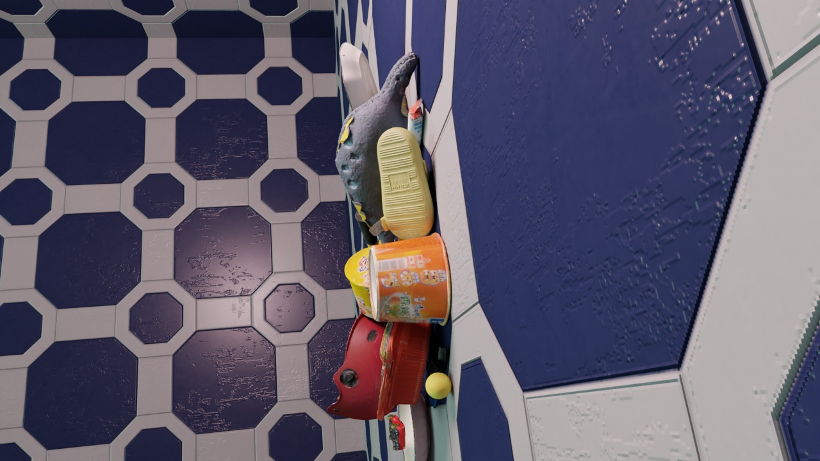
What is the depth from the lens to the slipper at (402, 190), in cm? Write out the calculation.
Edge pixels: (402, 128), (409, 239)
Physical size across the line of sight: about 18.7 cm
Size in the image = sqrt((409 - 402)^2 + (239 - 128)^2) = 111 px
Focal length: about 590 px
Depth = focal length * physical size / size in the image = 590 * 18.7 / 111 = 99.4 cm
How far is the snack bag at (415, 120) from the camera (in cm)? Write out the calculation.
Edge pixels: (419, 99), (418, 143)
Physical size across the line of sight: about 7.6 cm
Size in the image = sqrt((419 - 418)^2 + (143 - 99)^2) = 44 px
Depth = focal length * physical size / size in the image = 590 * 7.6 / 44 = 101.9 cm
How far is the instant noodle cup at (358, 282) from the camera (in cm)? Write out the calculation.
Edge pixels: (366, 247), (368, 317)
Physical size across the line of sight: about 15.2 cm
Size in the image = sqrt((368 - 366)^2 + (317 - 247)^2) = 70 px
Depth = focal length * physical size / size in the image = 590 * 15.2 / 70 = 128.1 cm
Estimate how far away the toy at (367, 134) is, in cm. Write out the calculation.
Edge pixels: (398, 60), (373, 244)
Physical size across the line of sight: about 33.6 cm
Size in the image = sqrt((398 - 373)^2 + (244 - 60)^2) = 186 px
Depth = focal length * physical size / size in the image = 590 * 33.6 / 186 = 106.6 cm
